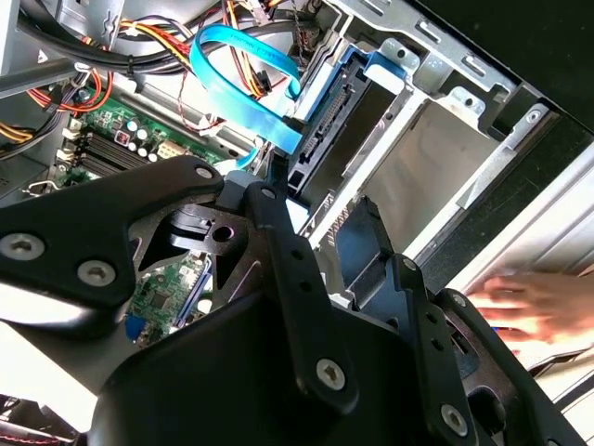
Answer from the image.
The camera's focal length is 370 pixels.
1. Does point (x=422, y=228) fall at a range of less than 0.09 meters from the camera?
Nope
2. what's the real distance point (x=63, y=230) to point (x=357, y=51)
130 millimeters
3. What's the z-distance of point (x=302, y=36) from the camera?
236 millimeters
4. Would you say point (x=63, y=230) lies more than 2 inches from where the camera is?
Yep
